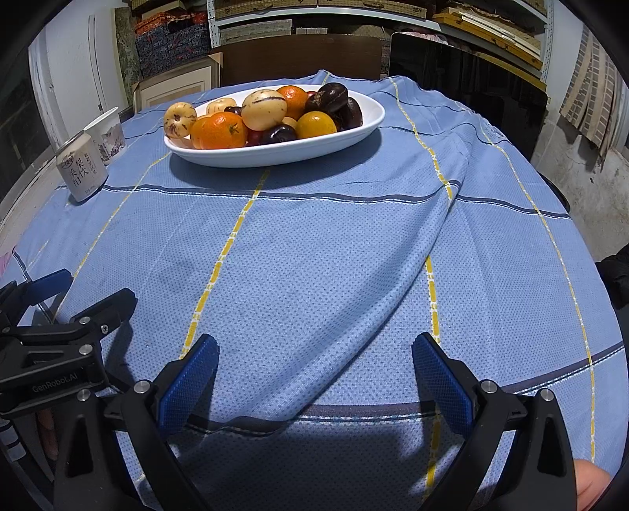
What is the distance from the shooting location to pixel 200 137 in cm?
17.8

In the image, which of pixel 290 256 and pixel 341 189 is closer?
pixel 290 256

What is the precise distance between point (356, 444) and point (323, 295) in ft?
0.26

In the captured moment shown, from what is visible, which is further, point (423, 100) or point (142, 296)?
point (423, 100)

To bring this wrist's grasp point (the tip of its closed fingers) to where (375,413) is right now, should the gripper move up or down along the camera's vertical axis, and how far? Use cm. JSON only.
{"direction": "down", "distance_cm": 3.0}

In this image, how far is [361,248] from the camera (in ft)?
0.49

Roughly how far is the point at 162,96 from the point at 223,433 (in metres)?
1.62

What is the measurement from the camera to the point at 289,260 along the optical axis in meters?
0.14

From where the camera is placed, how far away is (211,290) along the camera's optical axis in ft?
0.44

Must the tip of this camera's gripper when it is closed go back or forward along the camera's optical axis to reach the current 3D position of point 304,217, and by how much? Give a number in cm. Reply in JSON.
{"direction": "forward", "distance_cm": 3.8}

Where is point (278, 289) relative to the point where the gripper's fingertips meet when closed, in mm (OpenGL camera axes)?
(-22, 24, -4)

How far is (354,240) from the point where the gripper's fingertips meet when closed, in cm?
6.4

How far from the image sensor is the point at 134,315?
122 mm

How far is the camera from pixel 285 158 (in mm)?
175

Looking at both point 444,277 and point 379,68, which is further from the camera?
point 379,68

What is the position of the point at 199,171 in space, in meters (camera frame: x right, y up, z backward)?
(-0.115, 0.096, -0.208)

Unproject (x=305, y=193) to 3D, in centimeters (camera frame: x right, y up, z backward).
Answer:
(-0.8, 5.8, -18.3)

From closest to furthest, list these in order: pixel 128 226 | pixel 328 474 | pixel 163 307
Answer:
pixel 328 474, pixel 163 307, pixel 128 226

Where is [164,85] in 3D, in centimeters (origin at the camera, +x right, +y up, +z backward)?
(-88.2, 105.9, -89.0)

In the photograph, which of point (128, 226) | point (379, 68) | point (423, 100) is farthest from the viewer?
point (379, 68)

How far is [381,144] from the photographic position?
0.781ft

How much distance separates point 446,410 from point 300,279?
3.96 inches

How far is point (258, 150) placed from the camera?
0.16 meters

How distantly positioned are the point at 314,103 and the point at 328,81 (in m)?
0.35

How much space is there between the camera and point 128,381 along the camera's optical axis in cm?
9.7

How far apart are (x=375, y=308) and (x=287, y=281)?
0.172ft

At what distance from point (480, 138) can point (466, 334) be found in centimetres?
32.0
